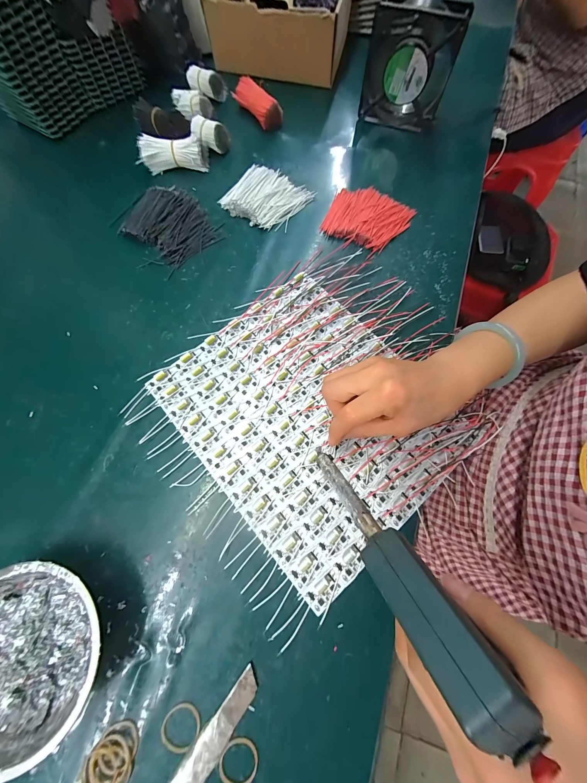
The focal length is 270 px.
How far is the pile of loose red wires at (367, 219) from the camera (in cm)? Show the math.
Endpoints: (335, 195), (404, 231)
True span ≈ 10.9 cm
Span in pixels = √((404 − 335)² + (231 − 195)²) = 78 px
Distance from the camera = focal length × true span ÷ span in pixels = 270 × 10.9 ÷ 78 = 37.7 cm
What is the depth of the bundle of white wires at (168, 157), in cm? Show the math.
Endpoints: (139, 155), (208, 151)
True span ≈ 10.2 cm
Span in pixels = √((208 − 139)² + (155 − 151)²) = 69 px
Distance from the camera = focal length × true span ÷ span in pixels = 270 × 10.2 ÷ 69 = 39.9 cm
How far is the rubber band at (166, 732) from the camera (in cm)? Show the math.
Endpoints: (194, 705), (166, 749)
True span ≈ 4.2 cm
Span in pixels = √((194 − 166)² + (749 − 705)²) = 52 px
Distance from the camera = focal length × true span ÷ span in pixels = 270 × 4.2 ÷ 52 = 21.8 cm
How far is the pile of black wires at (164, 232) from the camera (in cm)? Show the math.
Endpoints: (136, 200), (206, 248)
True span ≈ 11.7 cm
Span in pixels = √((206 − 136)² + (248 − 200)²) = 85 px
Distance from the camera = focal length × true span ÷ span in pixels = 270 × 11.7 ÷ 85 = 37.2 cm
